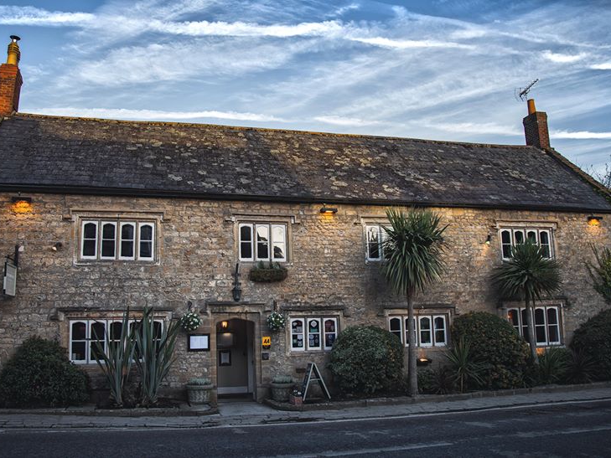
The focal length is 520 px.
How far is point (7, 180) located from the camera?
13250 millimetres

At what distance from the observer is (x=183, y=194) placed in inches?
566

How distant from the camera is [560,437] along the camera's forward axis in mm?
9795

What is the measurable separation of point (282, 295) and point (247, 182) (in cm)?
351

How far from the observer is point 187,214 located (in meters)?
14.5

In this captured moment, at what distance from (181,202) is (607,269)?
14.3 meters

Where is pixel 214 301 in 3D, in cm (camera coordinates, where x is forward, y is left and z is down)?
(1422, 250, 199)

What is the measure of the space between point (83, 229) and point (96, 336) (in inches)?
117

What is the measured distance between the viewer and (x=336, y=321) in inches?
601

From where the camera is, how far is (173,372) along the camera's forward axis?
44.5 feet

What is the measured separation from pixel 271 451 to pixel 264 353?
229 inches

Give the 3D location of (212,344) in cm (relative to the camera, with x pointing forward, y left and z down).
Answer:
(1399, 253, 314)

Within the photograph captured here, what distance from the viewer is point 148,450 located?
8469mm

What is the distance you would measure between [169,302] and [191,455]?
6.16m

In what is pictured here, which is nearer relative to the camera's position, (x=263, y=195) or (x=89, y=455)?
(x=89, y=455)

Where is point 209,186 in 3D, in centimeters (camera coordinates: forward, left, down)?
(1493, 278, -124)

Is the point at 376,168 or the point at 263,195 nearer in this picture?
the point at 263,195

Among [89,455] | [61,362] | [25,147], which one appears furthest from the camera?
[25,147]

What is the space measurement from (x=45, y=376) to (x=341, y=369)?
7394 millimetres

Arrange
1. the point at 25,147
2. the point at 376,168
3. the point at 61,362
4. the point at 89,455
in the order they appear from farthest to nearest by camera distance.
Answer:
the point at 376,168 → the point at 25,147 → the point at 61,362 → the point at 89,455

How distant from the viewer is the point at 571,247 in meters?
18.1

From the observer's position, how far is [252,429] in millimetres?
10654

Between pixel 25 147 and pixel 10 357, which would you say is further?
pixel 25 147
